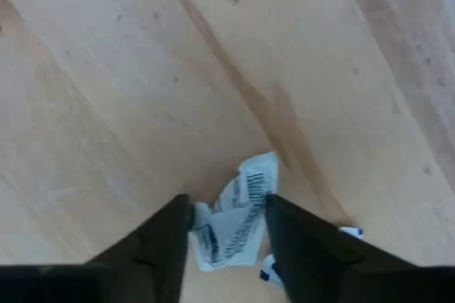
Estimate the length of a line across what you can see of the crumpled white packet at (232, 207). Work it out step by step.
Actual size ≈ 4.1 cm
Edge pixels: (215, 268), (246, 160)
Size in pixels = √((246 − 215)² + (268 − 160)²) = 112 px
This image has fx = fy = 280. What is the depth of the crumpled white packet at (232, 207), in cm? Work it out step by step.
Distance from the camera = focal length × actual size / size in pixels = 280 × 4.1 / 112 = 10.2 cm
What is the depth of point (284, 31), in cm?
9.1
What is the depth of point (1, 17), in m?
0.092
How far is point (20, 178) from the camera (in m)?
0.106
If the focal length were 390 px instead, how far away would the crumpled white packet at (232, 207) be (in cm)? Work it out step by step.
Distance from the camera = focal length × actual size / size in pixels = 390 × 4.1 / 112 = 14.3 cm
